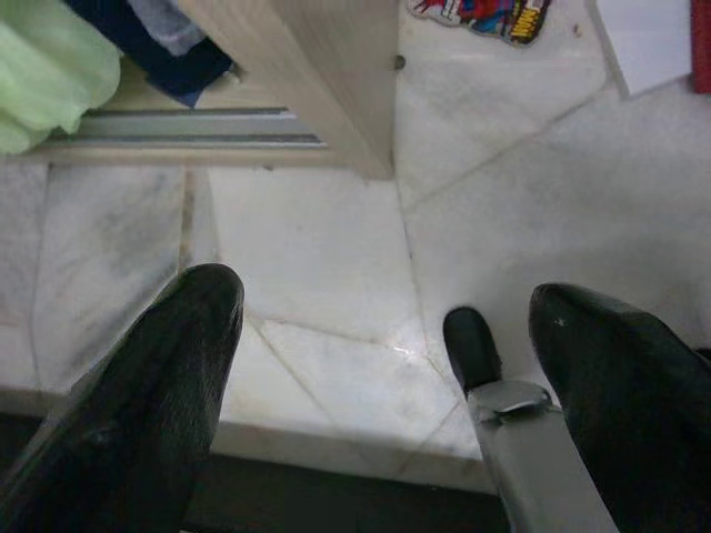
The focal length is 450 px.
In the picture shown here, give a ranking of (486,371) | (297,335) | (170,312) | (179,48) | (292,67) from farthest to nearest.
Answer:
(297,335) > (486,371) > (179,48) > (292,67) > (170,312)

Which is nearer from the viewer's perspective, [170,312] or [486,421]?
[170,312]

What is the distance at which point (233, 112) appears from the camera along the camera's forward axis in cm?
61.1

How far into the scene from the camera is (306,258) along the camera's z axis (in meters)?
0.697

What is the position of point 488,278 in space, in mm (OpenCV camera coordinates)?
(189, 16, 647)

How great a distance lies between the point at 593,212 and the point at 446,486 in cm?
45.1

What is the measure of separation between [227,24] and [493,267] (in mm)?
504

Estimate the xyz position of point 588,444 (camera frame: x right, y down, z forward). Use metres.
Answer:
(0.042, 0.032, 0.081)

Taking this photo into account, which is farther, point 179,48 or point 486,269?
point 486,269

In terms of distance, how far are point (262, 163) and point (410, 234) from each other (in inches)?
9.89

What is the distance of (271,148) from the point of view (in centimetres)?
62.0

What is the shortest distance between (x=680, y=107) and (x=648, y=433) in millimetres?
688

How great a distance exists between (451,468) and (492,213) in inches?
14.92

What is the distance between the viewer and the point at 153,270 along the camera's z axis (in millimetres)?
756

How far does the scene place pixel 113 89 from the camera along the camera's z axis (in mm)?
468

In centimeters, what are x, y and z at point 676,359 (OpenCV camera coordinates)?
(4.7, 1.3, 6.5)

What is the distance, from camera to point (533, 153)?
63.1 cm

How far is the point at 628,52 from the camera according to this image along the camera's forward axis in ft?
1.929

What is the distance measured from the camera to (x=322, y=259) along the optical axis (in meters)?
0.692

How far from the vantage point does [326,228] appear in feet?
2.263

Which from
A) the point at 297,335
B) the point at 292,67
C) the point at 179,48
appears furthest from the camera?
the point at 297,335

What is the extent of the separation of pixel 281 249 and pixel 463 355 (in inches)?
12.46

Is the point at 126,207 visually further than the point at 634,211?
Yes
